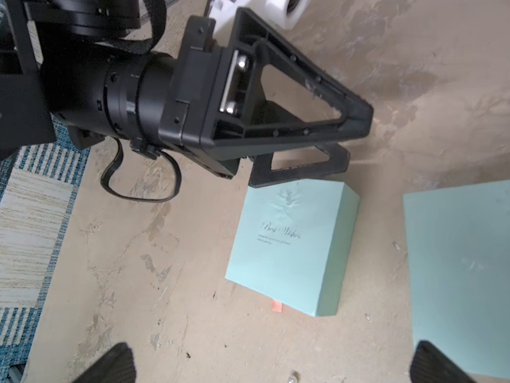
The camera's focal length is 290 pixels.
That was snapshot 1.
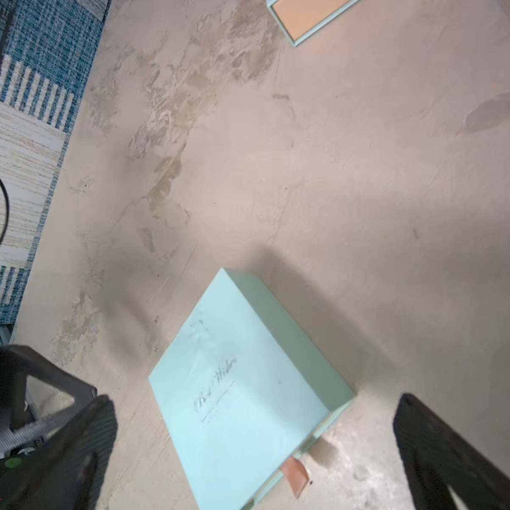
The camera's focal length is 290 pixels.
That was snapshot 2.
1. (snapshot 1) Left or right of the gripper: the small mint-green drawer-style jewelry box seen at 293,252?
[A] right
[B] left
[A]
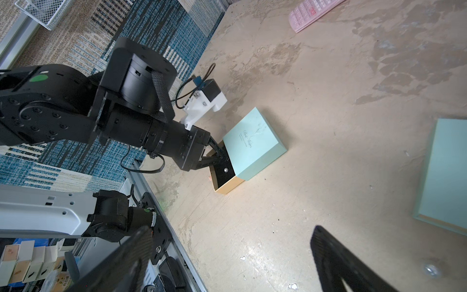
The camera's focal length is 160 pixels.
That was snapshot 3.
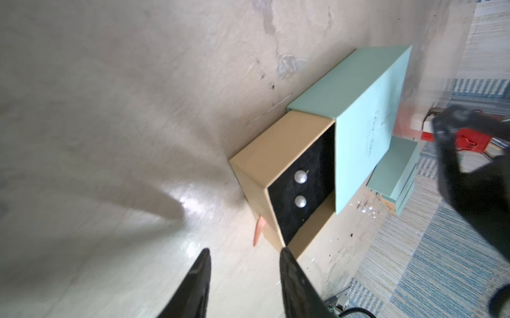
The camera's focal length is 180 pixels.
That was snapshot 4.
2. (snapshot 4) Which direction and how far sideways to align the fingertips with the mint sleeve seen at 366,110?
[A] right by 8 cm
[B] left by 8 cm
[A]
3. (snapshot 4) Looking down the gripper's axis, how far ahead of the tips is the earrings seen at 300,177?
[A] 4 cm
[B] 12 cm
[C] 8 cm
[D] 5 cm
[A]
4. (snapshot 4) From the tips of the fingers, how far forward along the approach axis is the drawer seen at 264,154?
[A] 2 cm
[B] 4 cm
[A]
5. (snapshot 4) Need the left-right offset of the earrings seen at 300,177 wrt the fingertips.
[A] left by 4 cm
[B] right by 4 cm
[B]
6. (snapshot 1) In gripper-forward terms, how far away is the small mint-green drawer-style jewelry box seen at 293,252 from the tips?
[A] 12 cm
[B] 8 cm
[A]
